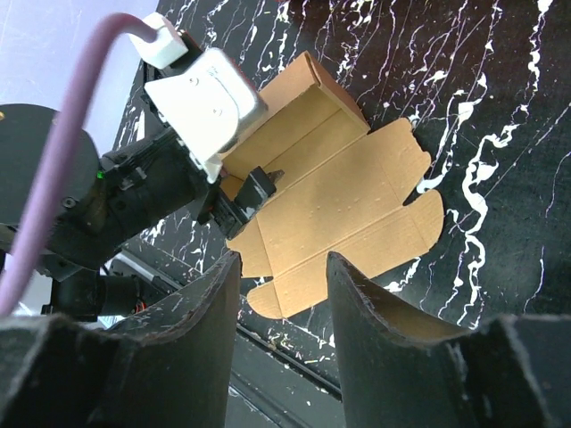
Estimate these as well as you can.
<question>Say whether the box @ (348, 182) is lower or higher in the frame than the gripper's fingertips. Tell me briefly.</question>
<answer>The box @ (348, 182) is higher in the frame.</answer>
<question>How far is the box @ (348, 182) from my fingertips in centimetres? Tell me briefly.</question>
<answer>It's 24.4 cm.</answer>
